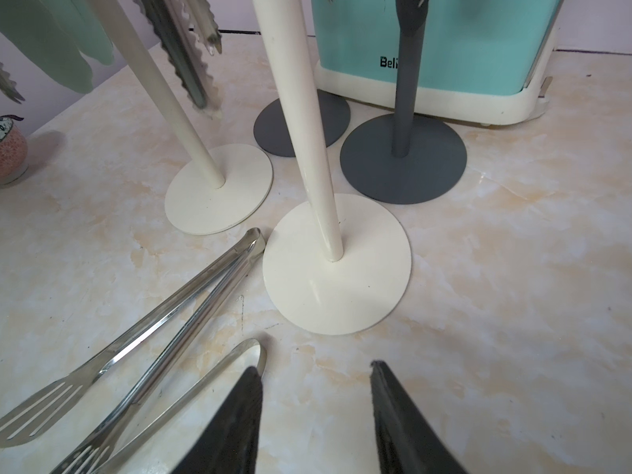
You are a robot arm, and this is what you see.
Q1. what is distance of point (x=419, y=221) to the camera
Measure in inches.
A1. 10.3 inches

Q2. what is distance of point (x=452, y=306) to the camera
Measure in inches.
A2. 8.5 inches

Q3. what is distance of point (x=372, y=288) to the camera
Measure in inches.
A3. 9.2 inches

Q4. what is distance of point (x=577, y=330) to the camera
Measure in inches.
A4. 7.6 inches

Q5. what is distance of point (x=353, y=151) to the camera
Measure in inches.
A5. 12.7 inches

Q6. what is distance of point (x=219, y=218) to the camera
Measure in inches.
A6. 12.0 inches

